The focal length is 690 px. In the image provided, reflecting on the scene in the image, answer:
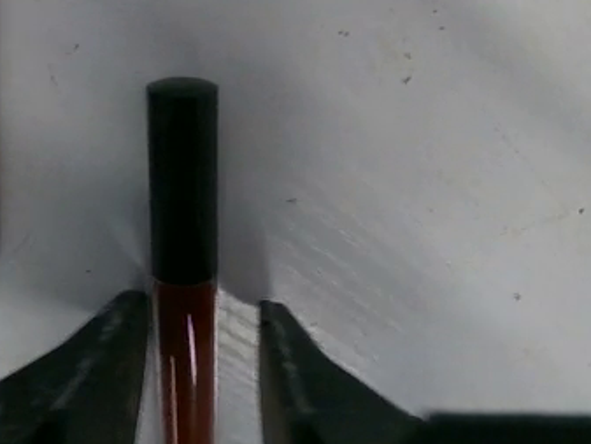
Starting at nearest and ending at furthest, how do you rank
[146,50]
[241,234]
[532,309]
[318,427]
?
[318,427]
[146,50]
[241,234]
[532,309]

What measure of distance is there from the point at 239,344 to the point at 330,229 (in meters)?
0.03

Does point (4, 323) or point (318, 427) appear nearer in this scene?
point (318, 427)

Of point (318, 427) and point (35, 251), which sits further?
point (35, 251)

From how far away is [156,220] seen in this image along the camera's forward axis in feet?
0.43

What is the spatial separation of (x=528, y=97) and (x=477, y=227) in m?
0.03

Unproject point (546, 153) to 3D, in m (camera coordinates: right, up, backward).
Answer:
(0.054, 0.015, -0.156)

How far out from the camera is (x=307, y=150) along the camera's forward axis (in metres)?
0.14

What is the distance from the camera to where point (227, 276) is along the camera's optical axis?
0.488 ft

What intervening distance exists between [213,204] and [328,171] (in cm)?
2.6

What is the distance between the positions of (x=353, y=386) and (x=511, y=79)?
81 mm

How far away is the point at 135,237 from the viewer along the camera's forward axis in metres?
0.14

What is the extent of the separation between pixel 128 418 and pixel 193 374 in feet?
0.09

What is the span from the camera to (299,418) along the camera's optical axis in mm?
82

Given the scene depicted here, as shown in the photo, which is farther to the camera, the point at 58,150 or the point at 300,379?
the point at 58,150

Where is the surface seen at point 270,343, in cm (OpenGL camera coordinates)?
(-0.4, -2.0, -11.4)

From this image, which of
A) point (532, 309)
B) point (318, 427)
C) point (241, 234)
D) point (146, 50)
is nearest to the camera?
point (318, 427)

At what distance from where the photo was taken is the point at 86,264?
0.14 m

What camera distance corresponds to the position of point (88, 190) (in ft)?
0.44

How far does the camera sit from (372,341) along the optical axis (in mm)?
166

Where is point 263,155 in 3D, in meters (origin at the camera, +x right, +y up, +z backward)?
(-0.007, 0.013, -0.139)

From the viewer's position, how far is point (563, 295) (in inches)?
6.87

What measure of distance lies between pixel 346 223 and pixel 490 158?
0.03 meters
